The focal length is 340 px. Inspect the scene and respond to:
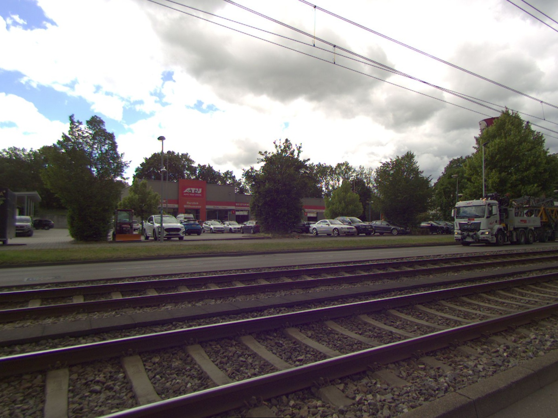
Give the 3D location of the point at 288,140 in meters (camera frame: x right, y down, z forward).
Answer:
(0.74, -5.18, 27.18)

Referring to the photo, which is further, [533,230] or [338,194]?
[338,194]

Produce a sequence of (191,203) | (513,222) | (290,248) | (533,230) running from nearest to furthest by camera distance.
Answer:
(290,248) → (513,222) → (533,230) → (191,203)

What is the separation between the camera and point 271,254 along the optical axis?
15.0 meters

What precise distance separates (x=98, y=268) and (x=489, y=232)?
23525mm

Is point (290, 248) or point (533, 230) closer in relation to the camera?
point (290, 248)

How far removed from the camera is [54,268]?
10463 mm

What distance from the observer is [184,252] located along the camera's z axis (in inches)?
597

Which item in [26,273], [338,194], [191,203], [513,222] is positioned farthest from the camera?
[191,203]

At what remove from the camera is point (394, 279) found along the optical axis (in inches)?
311

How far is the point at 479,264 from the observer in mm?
10971

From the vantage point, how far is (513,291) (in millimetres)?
7150

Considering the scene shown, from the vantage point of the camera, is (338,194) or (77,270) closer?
(77,270)

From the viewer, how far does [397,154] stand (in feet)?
121

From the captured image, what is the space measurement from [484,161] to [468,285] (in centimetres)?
3139

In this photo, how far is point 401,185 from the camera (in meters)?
34.1

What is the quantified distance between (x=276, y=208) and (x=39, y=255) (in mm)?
15975

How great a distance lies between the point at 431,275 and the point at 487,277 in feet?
5.42

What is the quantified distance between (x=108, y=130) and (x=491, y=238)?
25344 millimetres

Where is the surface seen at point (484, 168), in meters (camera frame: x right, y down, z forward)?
(19.77, -3.77, 33.90)

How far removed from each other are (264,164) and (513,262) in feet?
57.9

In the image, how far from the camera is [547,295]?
22.6 ft

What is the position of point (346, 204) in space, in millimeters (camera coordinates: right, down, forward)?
(9596, -657, 49315)
